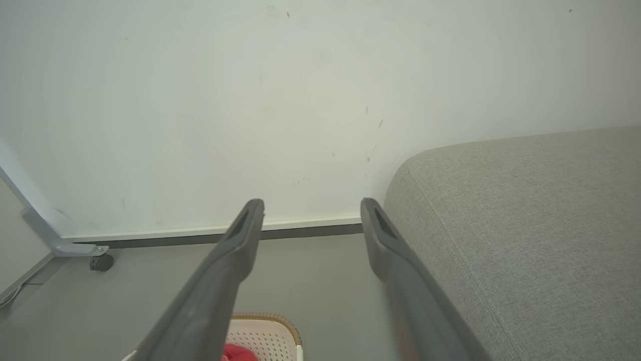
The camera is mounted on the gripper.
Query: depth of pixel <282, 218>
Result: 75.2 cm
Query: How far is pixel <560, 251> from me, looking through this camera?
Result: 22.2 cm
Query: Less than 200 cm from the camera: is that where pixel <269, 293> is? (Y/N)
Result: Y
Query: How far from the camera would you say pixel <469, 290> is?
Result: 24.8 cm
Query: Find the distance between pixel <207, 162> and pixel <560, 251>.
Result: 71.1 cm
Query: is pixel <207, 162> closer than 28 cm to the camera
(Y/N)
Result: N
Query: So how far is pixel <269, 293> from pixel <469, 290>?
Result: 50.9 cm
